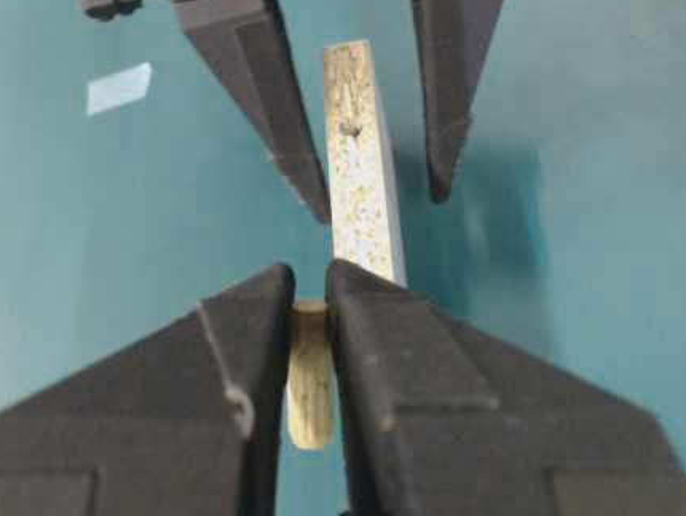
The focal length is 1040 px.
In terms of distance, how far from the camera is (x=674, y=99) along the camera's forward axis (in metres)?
0.345

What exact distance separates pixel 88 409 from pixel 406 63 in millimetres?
302

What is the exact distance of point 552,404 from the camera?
93 mm

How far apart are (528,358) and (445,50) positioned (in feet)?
0.561

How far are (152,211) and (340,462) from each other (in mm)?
121

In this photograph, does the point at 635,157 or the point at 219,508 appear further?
the point at 635,157

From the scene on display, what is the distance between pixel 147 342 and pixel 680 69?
28.2 centimetres

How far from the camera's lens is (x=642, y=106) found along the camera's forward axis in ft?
1.136

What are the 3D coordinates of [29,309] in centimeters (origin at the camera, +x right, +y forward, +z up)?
(-10.7, 35.1, -1.8)

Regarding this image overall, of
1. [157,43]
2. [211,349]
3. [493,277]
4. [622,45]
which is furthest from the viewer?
[157,43]

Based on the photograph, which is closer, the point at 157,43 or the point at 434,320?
the point at 434,320

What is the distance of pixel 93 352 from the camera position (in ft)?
1.100

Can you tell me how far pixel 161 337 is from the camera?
0.379ft

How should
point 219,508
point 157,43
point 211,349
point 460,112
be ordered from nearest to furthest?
1. point 219,508
2. point 211,349
3. point 460,112
4. point 157,43

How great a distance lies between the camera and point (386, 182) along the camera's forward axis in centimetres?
29.8

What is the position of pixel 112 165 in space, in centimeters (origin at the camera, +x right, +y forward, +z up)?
(-8.5, 38.0, 3.4)

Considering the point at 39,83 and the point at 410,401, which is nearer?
the point at 410,401

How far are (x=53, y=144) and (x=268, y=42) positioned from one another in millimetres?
153

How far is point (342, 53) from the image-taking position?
1.044 ft

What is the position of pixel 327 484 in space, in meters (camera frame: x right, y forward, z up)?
(-0.004, 0.292, -0.064)

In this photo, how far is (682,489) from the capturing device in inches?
3.13

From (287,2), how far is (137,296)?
0.141 meters

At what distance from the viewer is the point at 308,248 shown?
34.1 cm
